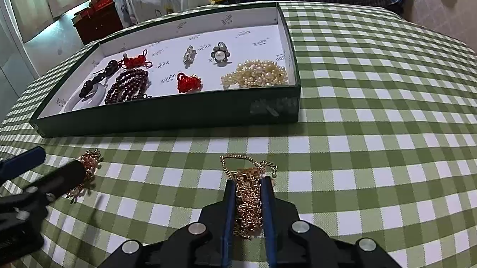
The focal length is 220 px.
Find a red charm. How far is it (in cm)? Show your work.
Location: (186, 83)
Opposite edges: (177, 83), (201, 81)
Size in pixels = √((201 - 177)² + (83 - 81)²) = 24 px
Actual size ≈ 2.3 cm
Distance from the camera = focal length × actual size / size in pixels = 220 × 2.3 / 24 = 21.1 cm
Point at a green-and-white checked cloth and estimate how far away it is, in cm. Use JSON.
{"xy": [411, 149], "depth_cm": 13.0}
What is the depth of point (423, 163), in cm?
12.0
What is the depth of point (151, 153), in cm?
16.1
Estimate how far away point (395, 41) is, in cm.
24.3
